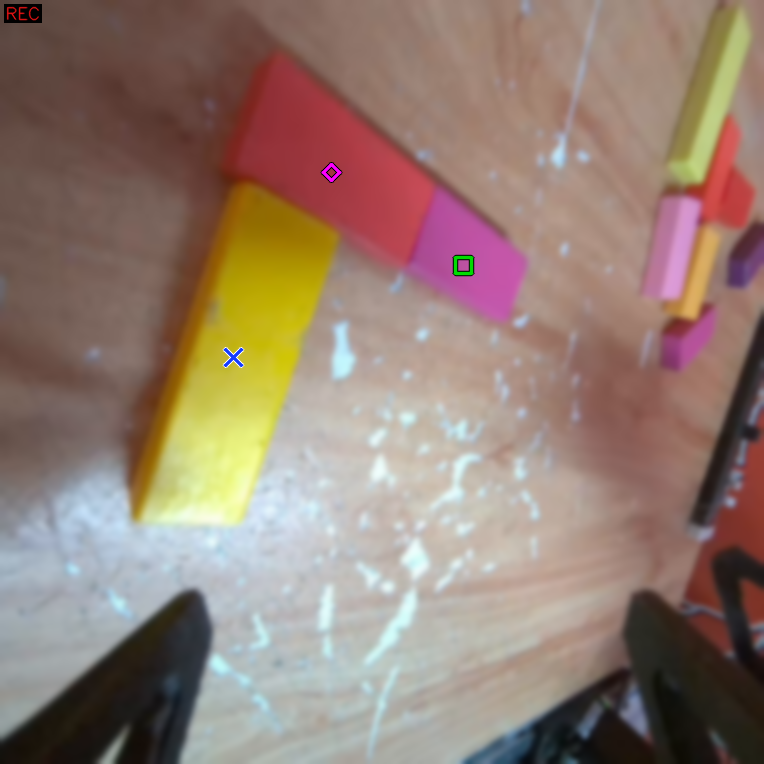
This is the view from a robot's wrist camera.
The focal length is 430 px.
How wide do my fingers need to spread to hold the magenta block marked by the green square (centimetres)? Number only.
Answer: 3.1
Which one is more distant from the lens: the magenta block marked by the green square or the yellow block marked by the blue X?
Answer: magenta block
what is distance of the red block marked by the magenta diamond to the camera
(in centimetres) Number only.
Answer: 12.3
